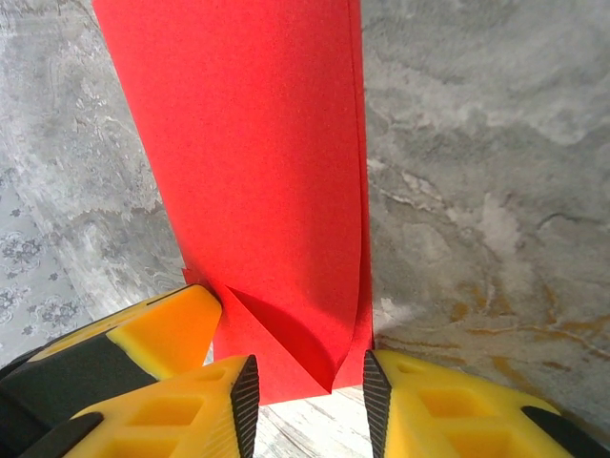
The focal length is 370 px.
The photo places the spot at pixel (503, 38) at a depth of 4.6 cm.
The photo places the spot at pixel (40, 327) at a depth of 58.4 cm.
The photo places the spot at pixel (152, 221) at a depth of 17.1 cm.
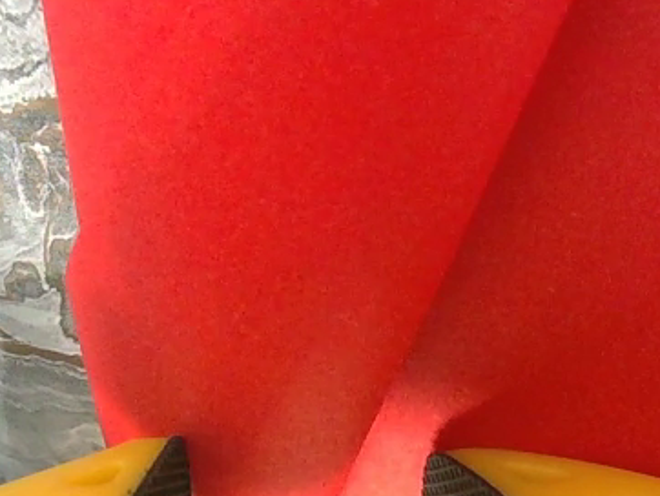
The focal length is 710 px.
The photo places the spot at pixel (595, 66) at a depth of 6.1 cm.
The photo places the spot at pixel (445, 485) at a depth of 8.6 cm.
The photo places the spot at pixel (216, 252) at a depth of 8.4 cm.
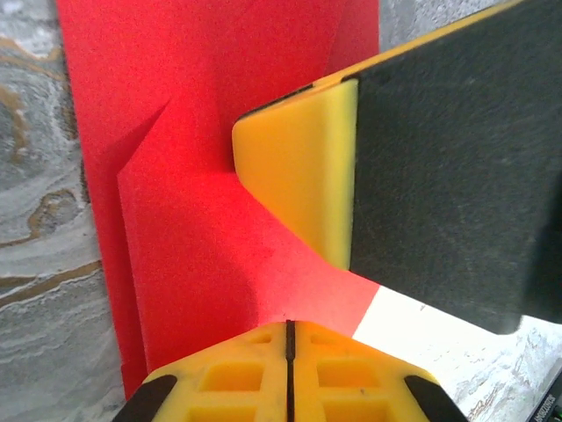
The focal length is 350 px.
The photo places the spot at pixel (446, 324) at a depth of 18.2 cm.
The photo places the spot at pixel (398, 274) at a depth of 6.4 cm.
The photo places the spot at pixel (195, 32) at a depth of 7.8 cm.
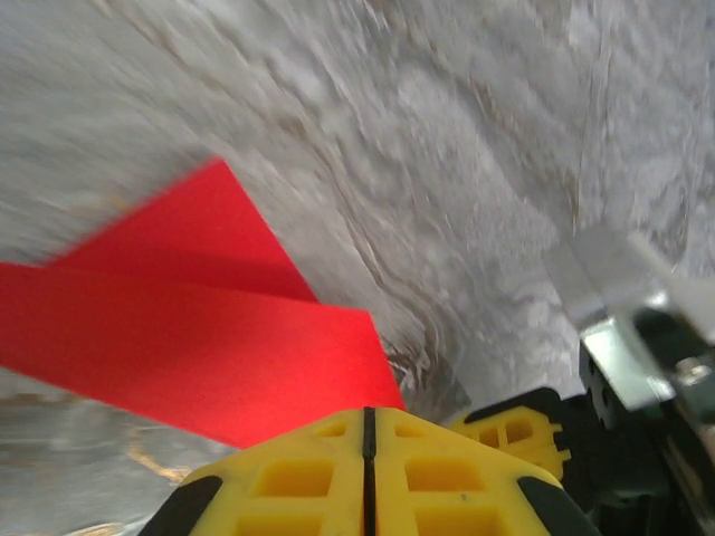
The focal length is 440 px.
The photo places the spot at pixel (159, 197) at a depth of 12.2 cm.
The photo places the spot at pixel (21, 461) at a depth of 10.1 cm.
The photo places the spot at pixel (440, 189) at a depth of 20.0 cm.
